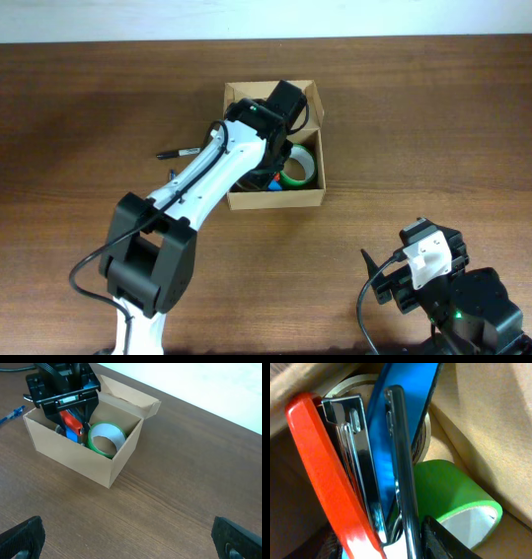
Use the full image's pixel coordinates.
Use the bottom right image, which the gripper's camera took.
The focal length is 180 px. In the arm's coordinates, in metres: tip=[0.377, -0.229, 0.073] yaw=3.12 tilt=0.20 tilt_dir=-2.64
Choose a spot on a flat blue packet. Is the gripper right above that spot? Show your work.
Flat blue packet: pixel (418, 390)
Going straight down, the gripper lands at: (383, 523)
Offset right in the image ≈ 0.016 m
Offset up in the image ≈ 0.067 m
Image right, in the arm's axes = (cos(yaw), sin(yaw)) = (cos(3.12), sin(3.12)) = (-1.000, 0.022)
Image up, in the arm's axes = (-sin(yaw), cos(yaw)) = (-0.022, -1.000)
Move = offset right * image right + offset up * image up = 0.016 * (-1.000, 0.022) + 0.067 * (-0.022, -1.000) = (-0.017, -0.067) m
Goal = tip + move = (0.377, -0.229) + (-0.017, -0.067) = (0.360, -0.296) m
Distance to move = sqrt((-0.017)^2 + (-0.067)^2) = 0.069 m
Lined up (within 0.02 m)? 0.069 >= 0.02, so no
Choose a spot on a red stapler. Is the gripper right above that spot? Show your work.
Red stapler: pixel (327, 476)
Going straight down, the gripper lands at: (383, 523)
Offset right in the image ≈ -0.023 m
Offset up in the image ≈ 0.038 m
Image right, in the arm's axes = (cos(yaw), sin(yaw)) = (cos(3.12), sin(3.12)) = (-1.000, 0.022)
Image up, in the arm's axes = (-sin(yaw), cos(yaw)) = (-0.022, -1.000)
Move = offset right * image right + offset up * image up = -0.023 * (-1.000, 0.022) + 0.038 * (-0.022, -1.000) = (0.022, -0.039) m
Goal = tip + move = (0.377, -0.229) + (0.022, -0.039) = (0.399, -0.268) m
Distance to move = sqrt(0.022^2 + (-0.039)^2) = 0.045 m
Lined up (within 0.02 m)? 0.045 >= 0.02, so no
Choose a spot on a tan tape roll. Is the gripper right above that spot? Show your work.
Tan tape roll: pixel (355, 382)
Going straight down, the gripper lands at: (383, 523)
Offset right in the image ≈ -0.010 m
Offset up in the image ≈ 0.073 m
Image right, in the arm's axes = (cos(yaw), sin(yaw)) = (cos(3.12), sin(3.12)) = (-1.000, 0.022)
Image up, in the arm's axes = (-sin(yaw), cos(yaw)) = (-0.022, -1.000)
Move = offset right * image right + offset up * image up = -0.010 * (-1.000, 0.022) + 0.073 * (-0.022, -1.000) = (0.008, -0.073) m
Goal = tip + move = (0.377, -0.229) + (0.008, -0.073) = (0.385, -0.302) m
Distance to move = sqrt(0.008^2 + (-0.073)^2) = 0.073 m
Lined up (within 0.02 m)? 0.073 >= 0.02, so no
